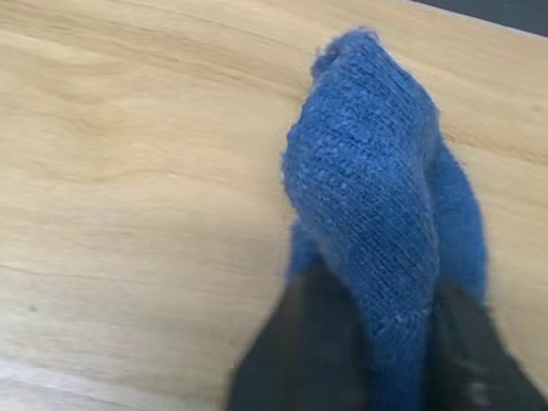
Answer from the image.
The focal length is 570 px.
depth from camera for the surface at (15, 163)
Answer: 0.129 meters
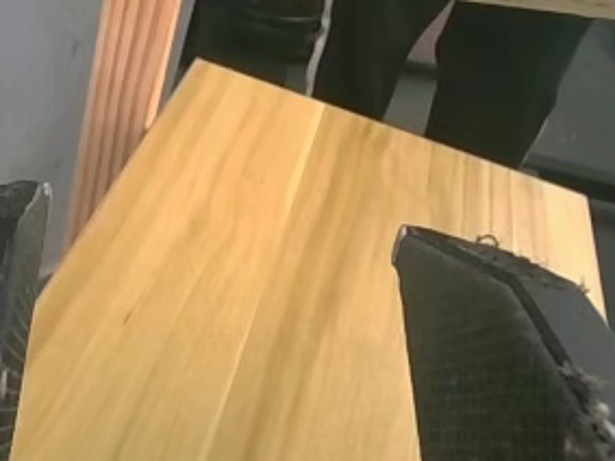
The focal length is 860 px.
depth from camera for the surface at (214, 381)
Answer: 0.417 meters
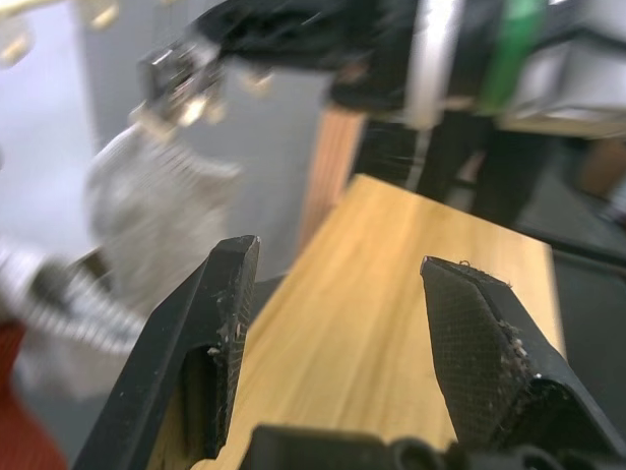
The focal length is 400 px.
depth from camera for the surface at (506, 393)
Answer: 0.063 meters
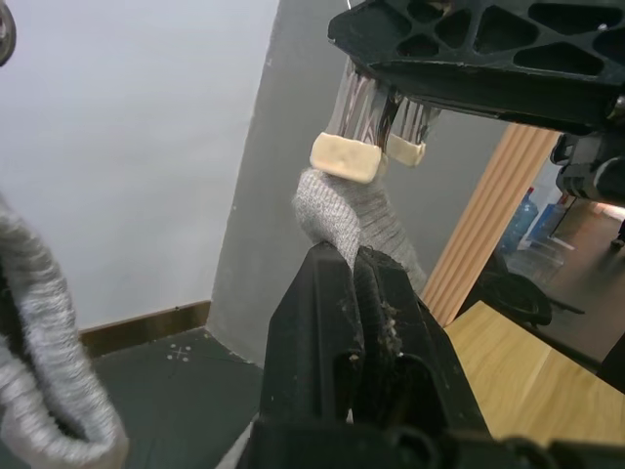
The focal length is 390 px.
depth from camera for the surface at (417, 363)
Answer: 0.062 meters
